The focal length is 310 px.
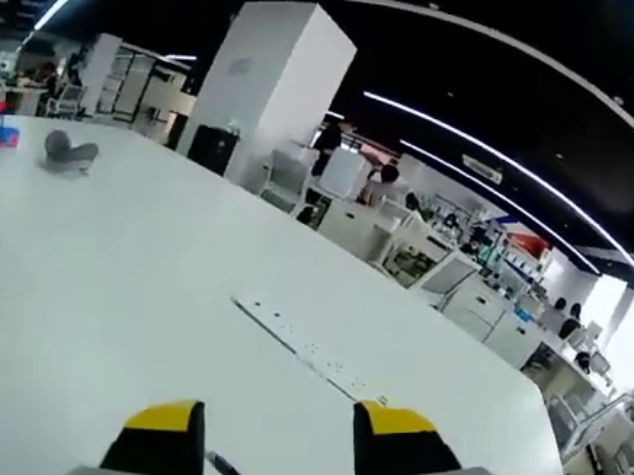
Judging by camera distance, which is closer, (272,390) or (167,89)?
(272,390)

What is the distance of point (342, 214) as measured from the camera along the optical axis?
2.471m

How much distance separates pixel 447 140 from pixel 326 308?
543.2 cm

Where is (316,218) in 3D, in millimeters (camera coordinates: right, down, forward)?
(-4, -166, 2696)

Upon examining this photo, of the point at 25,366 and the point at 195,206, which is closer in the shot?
the point at 25,366

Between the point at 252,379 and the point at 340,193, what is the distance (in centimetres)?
230.6

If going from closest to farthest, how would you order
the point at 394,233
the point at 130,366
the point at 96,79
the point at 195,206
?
the point at 130,366, the point at 195,206, the point at 394,233, the point at 96,79

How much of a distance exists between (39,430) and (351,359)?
1.334ft

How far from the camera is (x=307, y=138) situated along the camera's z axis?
3585mm

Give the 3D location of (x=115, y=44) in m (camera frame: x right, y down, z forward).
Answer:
(-4.083, -4.408, 4.583)

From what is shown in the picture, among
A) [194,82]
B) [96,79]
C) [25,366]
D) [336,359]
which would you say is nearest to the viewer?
[25,366]

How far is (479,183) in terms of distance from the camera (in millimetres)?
5186

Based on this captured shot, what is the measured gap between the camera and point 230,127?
2.931 m

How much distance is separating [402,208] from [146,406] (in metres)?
3.567

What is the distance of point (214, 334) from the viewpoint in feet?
1.131

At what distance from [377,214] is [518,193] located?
3839 millimetres

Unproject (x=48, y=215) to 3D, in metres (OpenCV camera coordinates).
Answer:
(-0.453, -0.054, 0.377)

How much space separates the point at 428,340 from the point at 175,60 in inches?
284.19

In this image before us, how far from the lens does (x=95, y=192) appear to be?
1.811 ft

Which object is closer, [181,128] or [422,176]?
[181,128]

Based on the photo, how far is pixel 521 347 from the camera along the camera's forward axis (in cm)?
181.0

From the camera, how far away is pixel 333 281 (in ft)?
2.337

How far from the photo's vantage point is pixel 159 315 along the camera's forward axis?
0.323m
